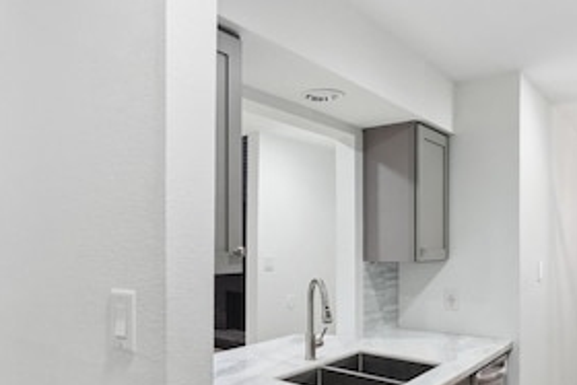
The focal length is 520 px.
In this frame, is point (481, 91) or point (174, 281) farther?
point (481, 91)

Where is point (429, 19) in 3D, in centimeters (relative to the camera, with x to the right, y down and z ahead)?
(60, -75, 254)

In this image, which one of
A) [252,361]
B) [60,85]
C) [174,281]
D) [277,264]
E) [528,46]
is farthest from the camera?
[277,264]

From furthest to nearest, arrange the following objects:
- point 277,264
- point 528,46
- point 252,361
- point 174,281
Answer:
point 277,264, point 528,46, point 252,361, point 174,281

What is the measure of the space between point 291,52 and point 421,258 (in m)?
1.63

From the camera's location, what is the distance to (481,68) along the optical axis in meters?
3.21

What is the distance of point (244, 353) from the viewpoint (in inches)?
101

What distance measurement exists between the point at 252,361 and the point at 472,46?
6.29 ft

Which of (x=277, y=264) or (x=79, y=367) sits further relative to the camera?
(x=277, y=264)

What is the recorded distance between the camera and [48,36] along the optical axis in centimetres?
124

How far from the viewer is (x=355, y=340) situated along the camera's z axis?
2.99 metres

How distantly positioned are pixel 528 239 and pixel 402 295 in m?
0.80

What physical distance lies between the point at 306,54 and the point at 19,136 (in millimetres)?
1099

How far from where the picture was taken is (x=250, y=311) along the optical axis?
169 inches

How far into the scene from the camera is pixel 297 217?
4745 millimetres

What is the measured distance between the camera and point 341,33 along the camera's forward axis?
227cm

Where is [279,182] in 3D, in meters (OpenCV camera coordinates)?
(-0.11, -0.06, 4.59)

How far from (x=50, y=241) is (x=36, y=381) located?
35 cm

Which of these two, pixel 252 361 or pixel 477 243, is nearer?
pixel 252 361

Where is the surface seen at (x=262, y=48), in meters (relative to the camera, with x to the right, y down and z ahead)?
(-0.11, -0.49, 1.90)

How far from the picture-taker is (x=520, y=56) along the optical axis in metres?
3.03

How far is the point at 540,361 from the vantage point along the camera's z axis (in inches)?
138

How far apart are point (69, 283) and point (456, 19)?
2100 millimetres
